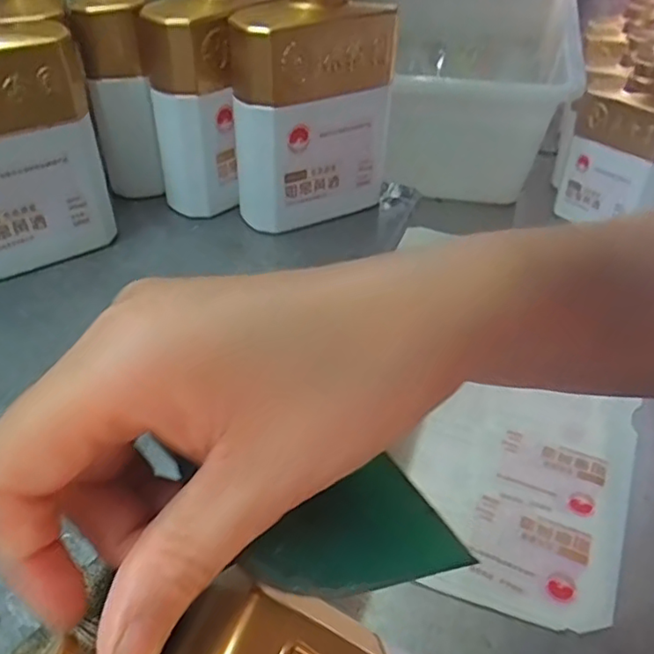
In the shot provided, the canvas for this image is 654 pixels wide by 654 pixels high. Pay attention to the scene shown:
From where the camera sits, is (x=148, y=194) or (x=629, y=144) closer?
(x=148, y=194)

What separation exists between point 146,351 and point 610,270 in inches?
5.86

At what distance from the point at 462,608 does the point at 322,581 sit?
9.97 inches

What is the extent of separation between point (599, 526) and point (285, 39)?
36.9 cm

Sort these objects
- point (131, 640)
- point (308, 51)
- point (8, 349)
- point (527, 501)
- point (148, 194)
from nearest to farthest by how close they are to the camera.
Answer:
1. point (131, 640)
2. point (8, 349)
3. point (308, 51)
4. point (527, 501)
5. point (148, 194)

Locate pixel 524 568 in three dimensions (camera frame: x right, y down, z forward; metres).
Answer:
(0.126, 0.154, 0.373)

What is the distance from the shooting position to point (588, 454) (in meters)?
0.447

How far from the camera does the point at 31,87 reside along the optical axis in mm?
347

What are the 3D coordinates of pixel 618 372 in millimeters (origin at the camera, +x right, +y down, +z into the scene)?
(113, 19, 238)

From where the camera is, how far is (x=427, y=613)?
0.354 meters

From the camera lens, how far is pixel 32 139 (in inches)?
14.22

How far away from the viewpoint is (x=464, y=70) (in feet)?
3.912

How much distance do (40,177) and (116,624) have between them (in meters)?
0.330

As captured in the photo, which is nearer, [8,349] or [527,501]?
[8,349]

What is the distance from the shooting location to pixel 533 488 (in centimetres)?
42.5

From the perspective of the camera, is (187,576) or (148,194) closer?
(187,576)

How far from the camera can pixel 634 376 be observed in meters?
0.244

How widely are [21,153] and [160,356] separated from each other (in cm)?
30.3

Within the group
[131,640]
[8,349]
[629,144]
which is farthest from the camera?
[629,144]

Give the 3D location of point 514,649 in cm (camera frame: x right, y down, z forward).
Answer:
(11.0, 19.0, 33.9)

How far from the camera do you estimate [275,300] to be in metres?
0.133

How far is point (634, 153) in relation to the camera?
0.622 meters

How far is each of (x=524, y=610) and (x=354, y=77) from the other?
1.154ft
